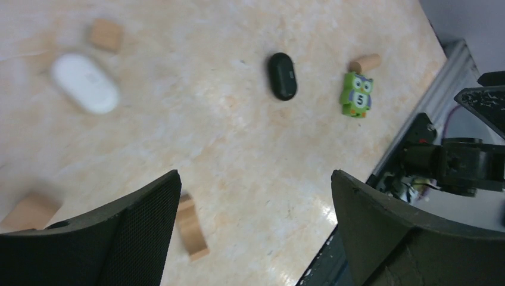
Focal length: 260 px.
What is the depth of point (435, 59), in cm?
53.8
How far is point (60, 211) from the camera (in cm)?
27.3
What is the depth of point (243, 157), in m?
0.361
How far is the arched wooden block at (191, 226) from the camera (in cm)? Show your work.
Real span ≈ 2.5 cm
Edges: (179, 230), (199, 224)
Apparent span = √((199 - 179)² + (230 - 224)²) = 21 px
Depth = focal length × real span / apparent span = 260 × 2.5 / 21 = 31.0 cm
